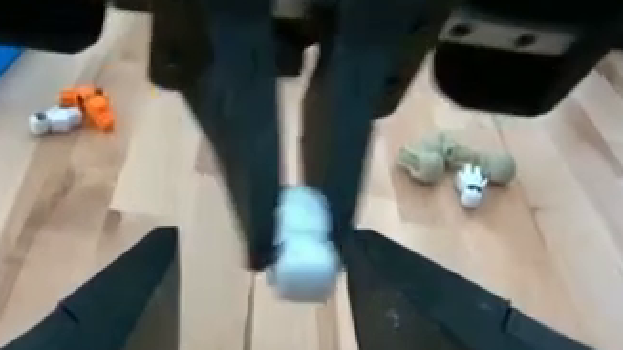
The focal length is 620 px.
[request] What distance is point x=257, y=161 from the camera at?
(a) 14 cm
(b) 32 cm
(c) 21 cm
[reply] (a) 14 cm
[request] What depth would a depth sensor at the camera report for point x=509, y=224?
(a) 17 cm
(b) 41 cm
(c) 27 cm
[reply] (b) 41 cm
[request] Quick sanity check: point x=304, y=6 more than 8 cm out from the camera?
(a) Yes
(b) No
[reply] (a) Yes
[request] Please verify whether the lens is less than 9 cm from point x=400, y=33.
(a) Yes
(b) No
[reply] (b) No
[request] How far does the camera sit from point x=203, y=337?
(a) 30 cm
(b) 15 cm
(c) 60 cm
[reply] (a) 30 cm
